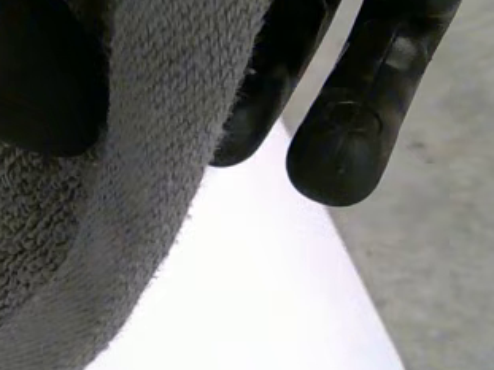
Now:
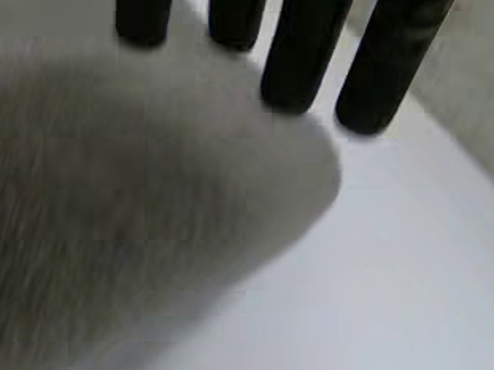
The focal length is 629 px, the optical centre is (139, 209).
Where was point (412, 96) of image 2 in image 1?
[243, 42]
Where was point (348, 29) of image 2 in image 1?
out of view
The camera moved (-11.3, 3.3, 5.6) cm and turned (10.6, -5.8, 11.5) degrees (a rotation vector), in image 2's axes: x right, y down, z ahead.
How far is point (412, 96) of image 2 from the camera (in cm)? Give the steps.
Same point in image 1: (243, 42)
Lens distortion: small
Without the rotation = (243, 42) rotated by (-10.6, 5.8, -11.5) degrees = (281, 136)
Disparity in x = 281 − 412 = -131 px
Pixels from centre = 281 − 139 = 142 px
Depth = (focal length × move right − pixels from centre × move ahead) / disparity = (629 × (-11.3) − 142 × 5.6) / (-131) = (-7107.7 − 795.2) / (-131) = -7902.9 / (-131) = 60.3 cm
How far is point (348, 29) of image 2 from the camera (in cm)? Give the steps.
Same point in image 1: out of view, so can't triangulate
Depth ≈ 60.6 cm
